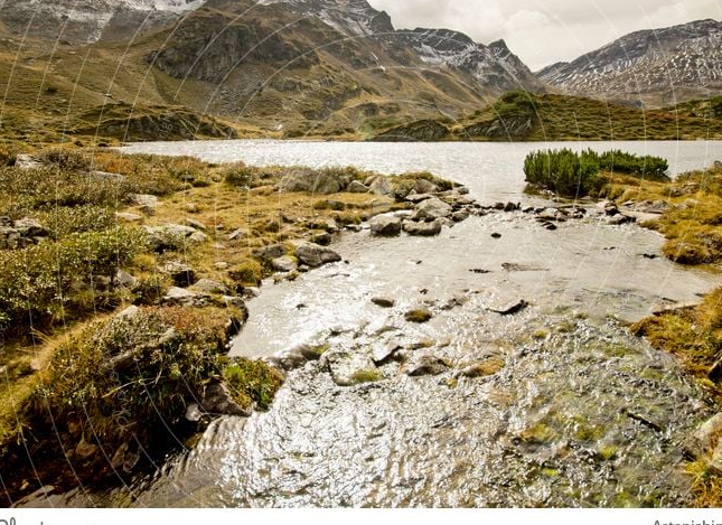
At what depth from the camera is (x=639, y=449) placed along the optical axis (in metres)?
6.62

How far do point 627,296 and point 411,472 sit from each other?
9802mm

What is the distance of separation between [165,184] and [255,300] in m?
19.0

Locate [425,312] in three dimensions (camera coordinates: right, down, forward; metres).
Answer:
(1.92, 1.44, 11.79)

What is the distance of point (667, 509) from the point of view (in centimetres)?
501

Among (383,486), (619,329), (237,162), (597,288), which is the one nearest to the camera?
(383,486)

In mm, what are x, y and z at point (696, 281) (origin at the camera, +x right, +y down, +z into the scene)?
(11475, 636, 13247)

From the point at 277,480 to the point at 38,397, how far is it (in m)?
4.22

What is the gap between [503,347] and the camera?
32.3 ft

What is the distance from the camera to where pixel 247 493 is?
6.43 metres

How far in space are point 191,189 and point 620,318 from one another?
2755cm

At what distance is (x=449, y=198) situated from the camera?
92.6 ft

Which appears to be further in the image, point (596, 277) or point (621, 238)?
point (621, 238)

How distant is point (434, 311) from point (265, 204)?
16670 millimetres

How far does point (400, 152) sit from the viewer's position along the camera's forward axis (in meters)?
70.2

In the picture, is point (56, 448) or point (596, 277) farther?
point (596, 277)

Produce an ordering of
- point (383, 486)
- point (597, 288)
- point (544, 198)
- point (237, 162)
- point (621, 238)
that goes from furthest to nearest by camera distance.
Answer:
point (237, 162), point (544, 198), point (621, 238), point (597, 288), point (383, 486)

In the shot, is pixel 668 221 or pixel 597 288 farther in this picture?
pixel 668 221

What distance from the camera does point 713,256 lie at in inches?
597

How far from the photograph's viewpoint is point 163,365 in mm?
7427

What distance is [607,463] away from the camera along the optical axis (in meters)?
6.44

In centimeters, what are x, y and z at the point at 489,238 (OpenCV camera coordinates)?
(637, -119, 1951)

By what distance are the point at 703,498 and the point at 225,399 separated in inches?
304
